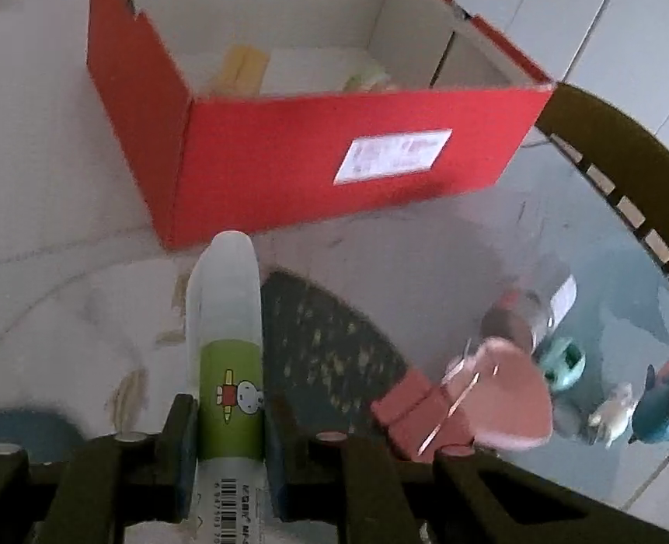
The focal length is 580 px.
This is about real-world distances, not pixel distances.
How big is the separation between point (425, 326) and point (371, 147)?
107mm

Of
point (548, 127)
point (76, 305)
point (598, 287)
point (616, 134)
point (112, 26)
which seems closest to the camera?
point (76, 305)

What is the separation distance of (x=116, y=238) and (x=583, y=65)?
6.558 feet

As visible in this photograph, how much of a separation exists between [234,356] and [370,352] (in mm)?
176

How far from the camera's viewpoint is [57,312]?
26.9 centimetres

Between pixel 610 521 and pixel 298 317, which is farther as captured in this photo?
pixel 298 317

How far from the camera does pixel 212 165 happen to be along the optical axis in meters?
0.27

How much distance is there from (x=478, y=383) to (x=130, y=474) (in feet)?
0.75

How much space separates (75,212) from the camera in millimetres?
312

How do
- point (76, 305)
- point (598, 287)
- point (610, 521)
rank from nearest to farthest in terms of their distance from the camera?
point (610, 521) < point (76, 305) < point (598, 287)

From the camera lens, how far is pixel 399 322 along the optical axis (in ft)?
1.10

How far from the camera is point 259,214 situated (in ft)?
1.08

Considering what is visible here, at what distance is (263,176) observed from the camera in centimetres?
29.9

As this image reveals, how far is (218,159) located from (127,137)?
0.345 feet

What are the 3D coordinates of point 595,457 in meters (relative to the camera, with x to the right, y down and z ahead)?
(0.164, 0.111, 0.319)

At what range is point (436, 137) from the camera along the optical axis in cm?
35.0

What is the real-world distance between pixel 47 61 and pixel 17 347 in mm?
260

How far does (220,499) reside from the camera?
124 mm

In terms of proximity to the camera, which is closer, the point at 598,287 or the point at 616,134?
the point at 598,287

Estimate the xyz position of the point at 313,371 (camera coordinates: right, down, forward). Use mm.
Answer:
(-10, 51, 297)

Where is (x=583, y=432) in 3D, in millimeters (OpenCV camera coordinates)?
(156, 97, 327)

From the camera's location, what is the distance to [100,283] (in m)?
0.29
